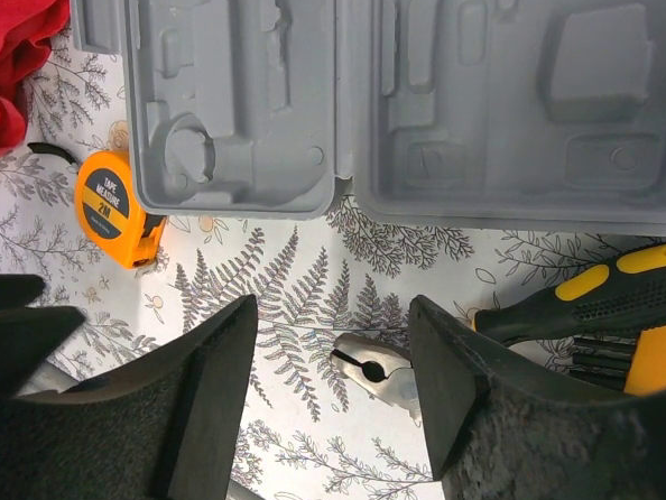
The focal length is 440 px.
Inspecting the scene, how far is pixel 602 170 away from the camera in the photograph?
6.16 inches

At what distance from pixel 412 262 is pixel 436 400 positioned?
0.293 feet

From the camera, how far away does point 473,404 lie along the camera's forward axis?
0.082 m

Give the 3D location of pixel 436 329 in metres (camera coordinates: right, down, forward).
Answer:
(0.026, 0.020, 0.112)

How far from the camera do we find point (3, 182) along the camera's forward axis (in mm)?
329

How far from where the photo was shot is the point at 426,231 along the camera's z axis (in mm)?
190

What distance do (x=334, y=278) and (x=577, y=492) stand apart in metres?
0.164

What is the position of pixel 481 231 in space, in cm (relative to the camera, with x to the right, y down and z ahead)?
(6.1, -0.8, 18.0)

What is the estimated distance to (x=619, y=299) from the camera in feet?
0.464

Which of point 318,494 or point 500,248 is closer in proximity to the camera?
point 500,248

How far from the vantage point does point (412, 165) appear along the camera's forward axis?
0.589 feet

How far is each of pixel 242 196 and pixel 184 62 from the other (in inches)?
3.06

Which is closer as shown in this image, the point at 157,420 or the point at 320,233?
the point at 157,420

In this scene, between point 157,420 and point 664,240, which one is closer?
point 157,420

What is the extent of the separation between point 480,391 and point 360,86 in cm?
12.8

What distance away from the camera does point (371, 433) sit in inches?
8.52

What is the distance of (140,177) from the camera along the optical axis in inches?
9.18

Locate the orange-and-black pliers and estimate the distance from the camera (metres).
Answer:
(375, 369), 0.192 metres
